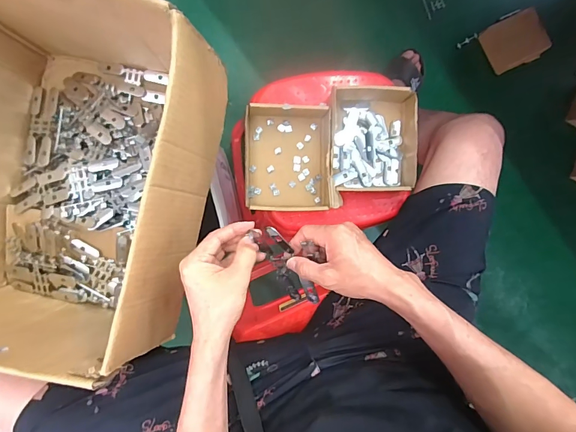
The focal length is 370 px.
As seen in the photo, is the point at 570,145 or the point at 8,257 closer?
the point at 8,257

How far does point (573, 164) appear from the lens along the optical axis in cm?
114.0

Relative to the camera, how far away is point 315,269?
43.4cm

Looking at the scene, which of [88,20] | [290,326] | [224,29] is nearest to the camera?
[88,20]

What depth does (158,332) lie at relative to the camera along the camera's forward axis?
51.0cm

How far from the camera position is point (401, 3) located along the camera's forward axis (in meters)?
1.136

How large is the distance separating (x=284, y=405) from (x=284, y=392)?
1.6 cm

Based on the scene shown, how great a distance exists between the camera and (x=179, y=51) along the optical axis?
426mm

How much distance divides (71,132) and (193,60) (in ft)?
1.019

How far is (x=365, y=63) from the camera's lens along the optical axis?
3.754 ft

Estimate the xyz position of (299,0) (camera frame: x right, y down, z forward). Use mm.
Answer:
(37, -679, 1152)

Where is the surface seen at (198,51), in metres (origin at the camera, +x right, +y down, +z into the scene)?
(-0.115, -0.212, 0.473)

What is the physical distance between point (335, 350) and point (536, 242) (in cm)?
96.4

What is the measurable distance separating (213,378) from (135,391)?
18.1 centimetres

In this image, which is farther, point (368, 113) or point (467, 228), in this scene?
point (368, 113)

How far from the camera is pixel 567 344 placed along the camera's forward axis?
1.125 meters

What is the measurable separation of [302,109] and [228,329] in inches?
13.90

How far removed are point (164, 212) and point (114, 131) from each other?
10.50 inches

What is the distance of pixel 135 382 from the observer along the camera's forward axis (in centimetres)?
51.2

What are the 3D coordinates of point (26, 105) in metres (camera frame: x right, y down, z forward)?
(-0.452, -0.191, 0.640)

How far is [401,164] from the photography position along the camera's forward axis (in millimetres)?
632

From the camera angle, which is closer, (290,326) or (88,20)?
(88,20)

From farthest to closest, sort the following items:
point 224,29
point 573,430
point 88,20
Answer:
point 224,29 > point 88,20 > point 573,430
